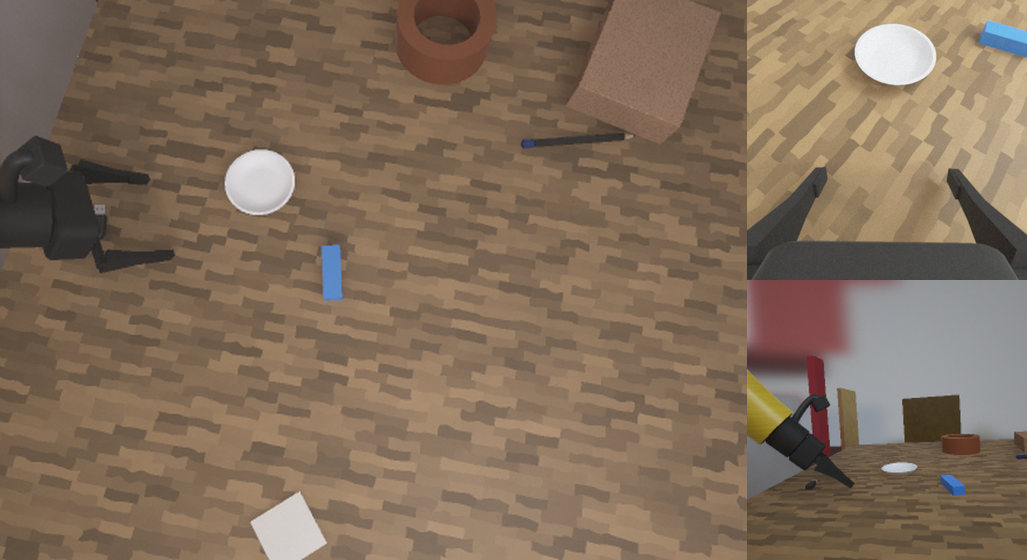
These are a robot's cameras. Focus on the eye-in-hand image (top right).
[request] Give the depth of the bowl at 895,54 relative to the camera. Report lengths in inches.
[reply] approximately 7.7 inches
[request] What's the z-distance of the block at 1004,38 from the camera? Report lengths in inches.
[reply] approximately 7.9 inches
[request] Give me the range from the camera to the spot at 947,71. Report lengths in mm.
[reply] approximately 197 millimetres
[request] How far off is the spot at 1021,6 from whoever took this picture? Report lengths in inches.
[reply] approximately 9.7 inches
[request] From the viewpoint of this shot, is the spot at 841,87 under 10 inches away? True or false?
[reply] true
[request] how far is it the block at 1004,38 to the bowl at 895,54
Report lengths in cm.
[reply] approximately 11.8 centimetres
